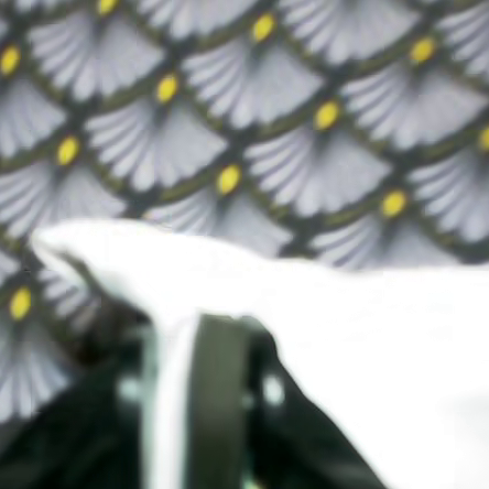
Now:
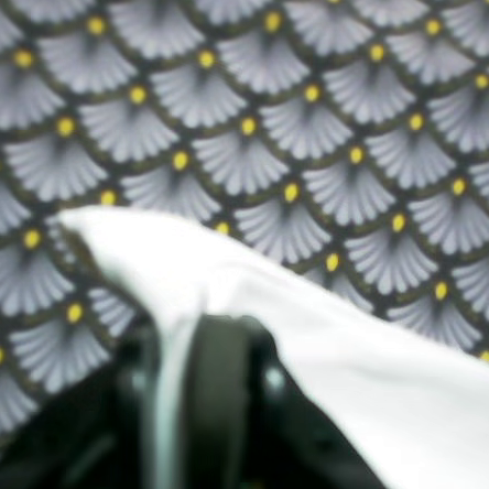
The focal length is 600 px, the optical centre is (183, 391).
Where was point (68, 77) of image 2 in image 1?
out of view
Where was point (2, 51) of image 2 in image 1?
out of view
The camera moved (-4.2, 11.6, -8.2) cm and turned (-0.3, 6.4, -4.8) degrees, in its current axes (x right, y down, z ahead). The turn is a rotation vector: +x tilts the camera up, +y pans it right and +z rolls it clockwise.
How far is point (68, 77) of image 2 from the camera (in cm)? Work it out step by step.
In image 1: out of view, so can't triangulate
Depth ≈ 20.0 cm
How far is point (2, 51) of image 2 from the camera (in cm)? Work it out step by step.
In image 1: out of view, so can't triangulate
Depth ≈ 19.8 cm
